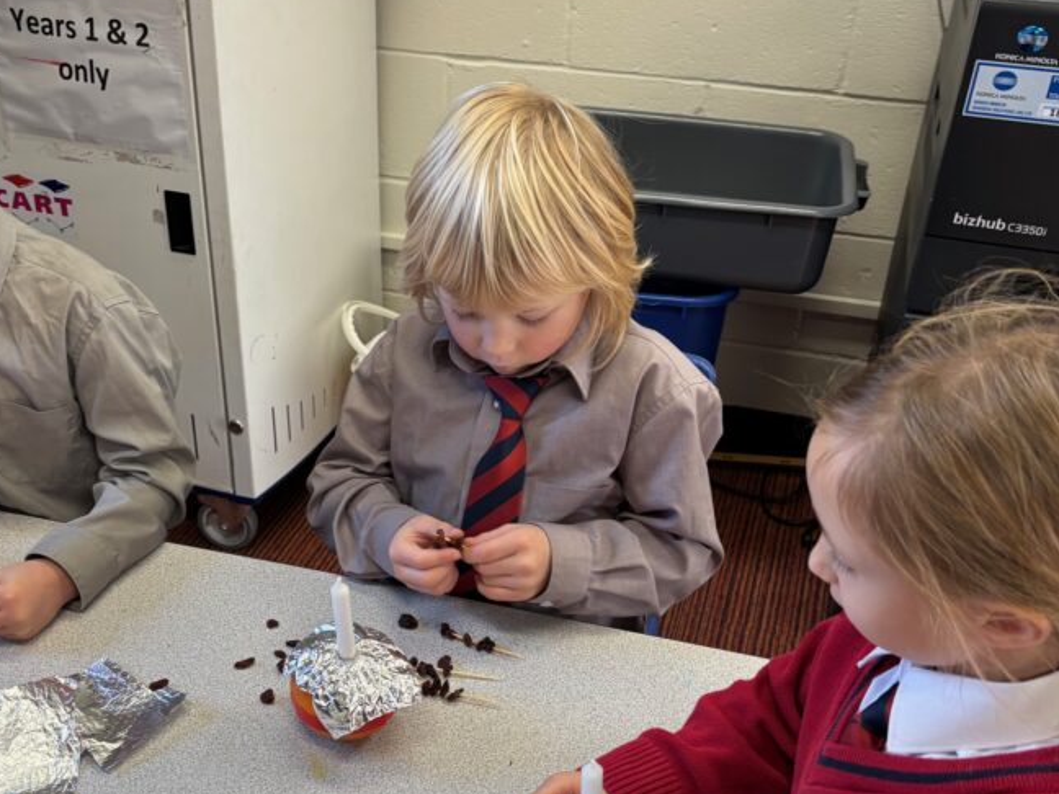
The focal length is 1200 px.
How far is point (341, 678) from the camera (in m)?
0.906
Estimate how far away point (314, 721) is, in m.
0.926
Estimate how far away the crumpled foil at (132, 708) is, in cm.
96.0
